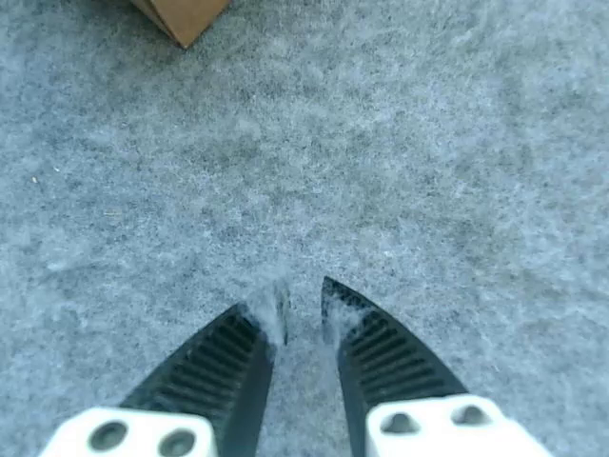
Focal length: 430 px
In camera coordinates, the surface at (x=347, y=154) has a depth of 137 millimetres.
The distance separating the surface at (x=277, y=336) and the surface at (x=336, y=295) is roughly 19 millimetres.
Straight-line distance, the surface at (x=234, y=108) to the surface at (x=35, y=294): 90 millimetres.
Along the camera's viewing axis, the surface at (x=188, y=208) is 140 millimetres out.
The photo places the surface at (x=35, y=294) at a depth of 142 millimetres.
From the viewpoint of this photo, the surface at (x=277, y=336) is 111 millimetres away.
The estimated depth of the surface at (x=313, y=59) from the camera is 141 millimetres.
